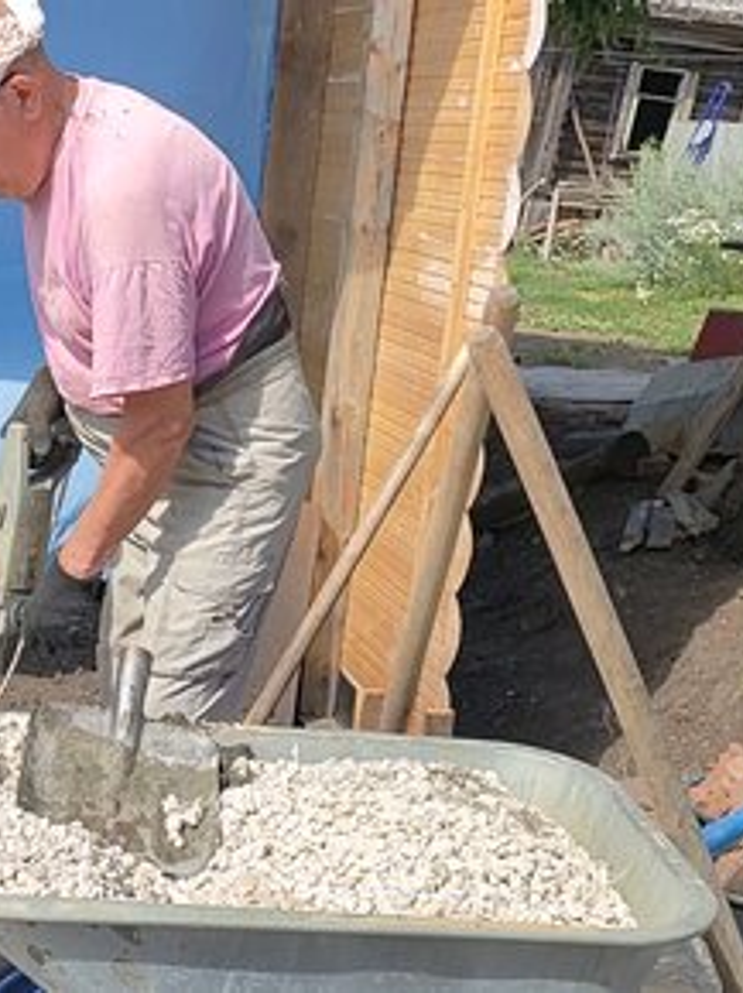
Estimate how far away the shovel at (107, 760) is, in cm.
215.0
